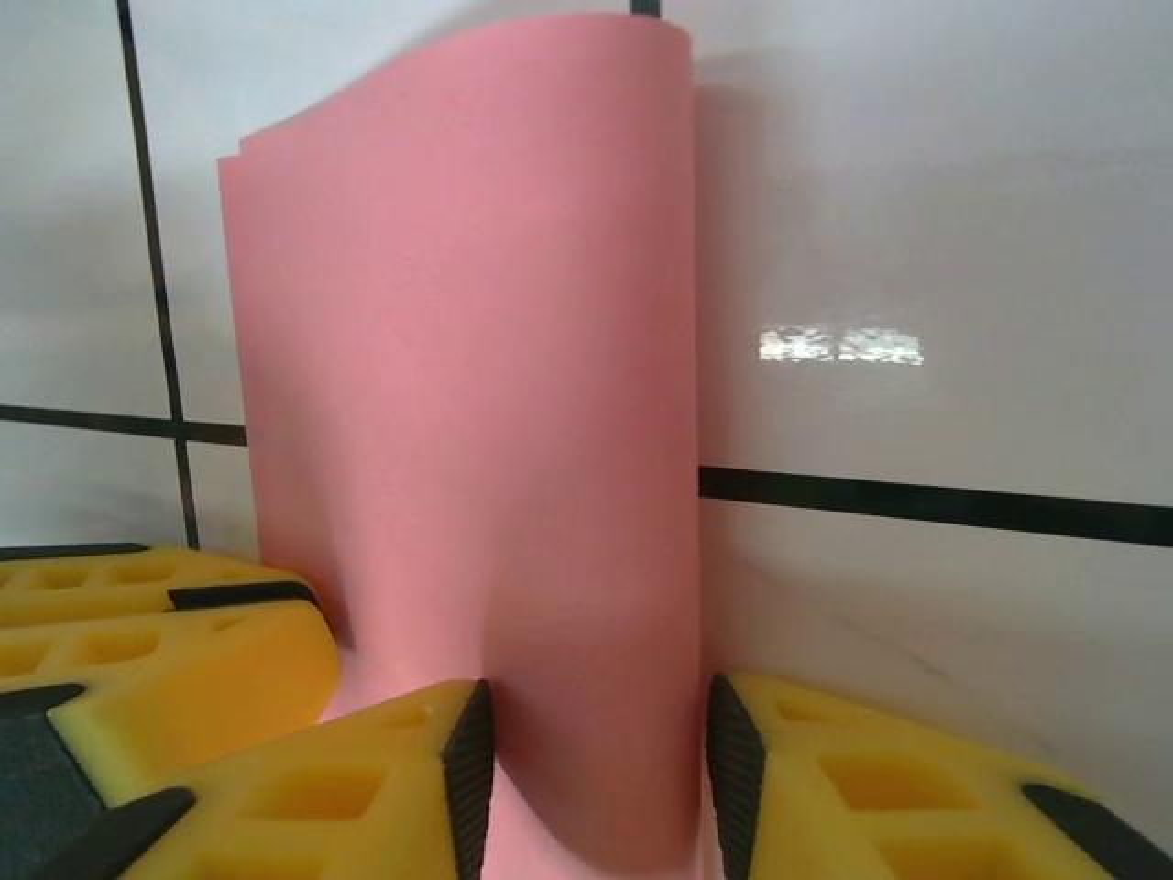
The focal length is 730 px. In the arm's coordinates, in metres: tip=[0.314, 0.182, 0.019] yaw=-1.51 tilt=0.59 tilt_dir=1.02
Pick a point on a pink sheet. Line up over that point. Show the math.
Pink sheet: at (462, 237)
Going straight down, the gripper lands at: (601, 715)
Error right in the image ≈ -0.012 m
Error up in the image ≈ 0.060 m
Image right, in the arm's axes = (cos(yaw), sin(yaw)) = (cos(-1.51), sin(-1.51)) = (0.061, -0.998)
Image up, in the arm's axes = (-sin(yaw), cos(yaw)) = (0.998, 0.061)
Move = error right · image right + error up · image up = -0.012 · (0.061, -0.998) + 0.060 · (0.998, 0.061) = (0.059, 0.016) m
Target = tip + move = (0.314, 0.182) + (0.059, 0.016) = (0.373, 0.198) m
Distance to move = √(0.059² + 0.016²) = 0.061 m
Lined up before the move (within 0.02 m)? 0.061 ≥ 0.02, so no
